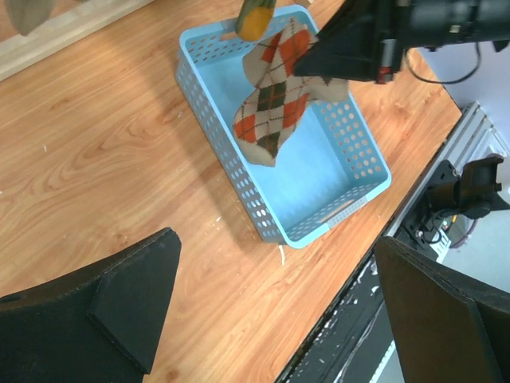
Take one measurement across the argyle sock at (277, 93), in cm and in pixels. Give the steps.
Physical size ~ 10.3 cm
Edge pixels: (244, 58), (300, 118)
Size in pixels = sqrt((300 - 244)**2 + (118 - 58)**2) = 82 px
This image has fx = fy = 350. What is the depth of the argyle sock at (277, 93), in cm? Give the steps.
Depth = focal length * physical size / size in pixels = 350 * 10.3 / 82 = 44.0 cm
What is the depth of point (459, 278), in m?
0.095
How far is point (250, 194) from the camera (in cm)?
44.2
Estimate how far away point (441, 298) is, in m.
0.088
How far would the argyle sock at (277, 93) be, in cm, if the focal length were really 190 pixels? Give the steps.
Depth = focal length * physical size / size in pixels = 190 * 10.3 / 82 = 23.9 cm
